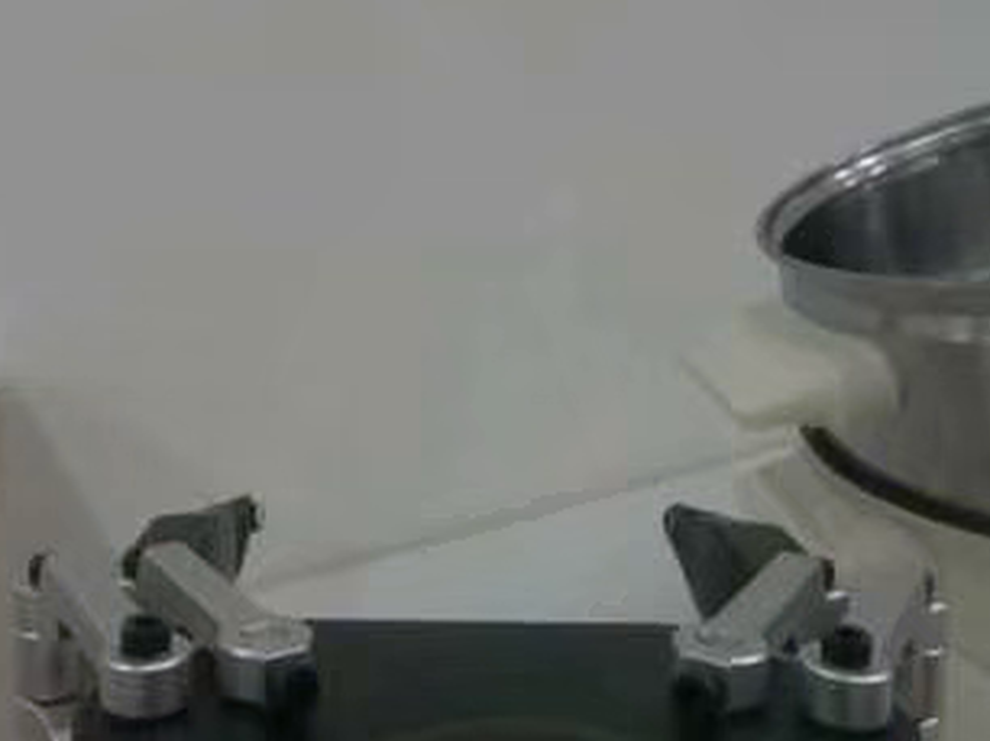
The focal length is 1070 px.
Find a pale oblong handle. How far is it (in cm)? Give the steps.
Pixel: (791, 373)
Endpoints: (687, 365), (888, 365)
Apparent span = 888 - 687 = 201 px
Physical span ≈ 6.5 cm
Distance = focal length × physical span / apparent span = 1070 × 6.5 / 201 = 34.6 cm
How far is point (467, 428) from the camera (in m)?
0.727
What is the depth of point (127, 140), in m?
0.709
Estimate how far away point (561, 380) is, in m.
0.716
